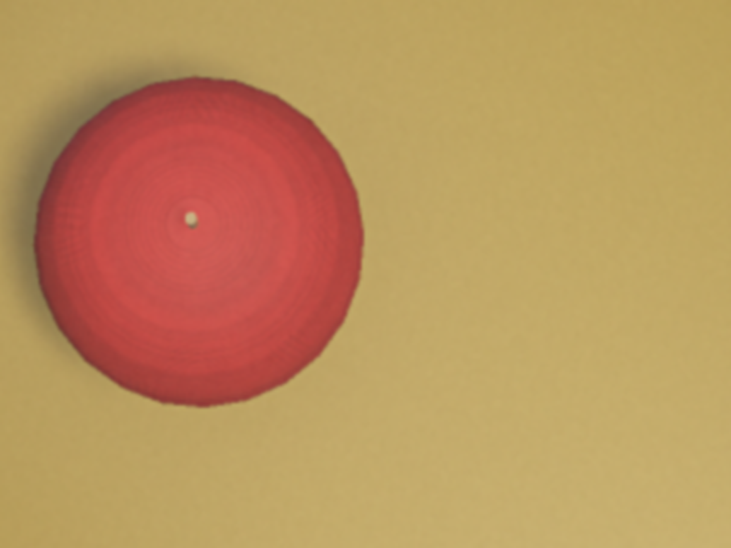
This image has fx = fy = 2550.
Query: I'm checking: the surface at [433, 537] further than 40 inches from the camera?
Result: No
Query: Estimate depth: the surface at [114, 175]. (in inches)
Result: Approximately 22.4 inches
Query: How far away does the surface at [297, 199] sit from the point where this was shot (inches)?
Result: Approximately 22.5 inches
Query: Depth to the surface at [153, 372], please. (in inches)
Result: Approximately 22.7 inches
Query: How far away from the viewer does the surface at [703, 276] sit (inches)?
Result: Approximately 25.1 inches
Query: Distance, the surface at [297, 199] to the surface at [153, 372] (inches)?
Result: Approximately 2.0 inches
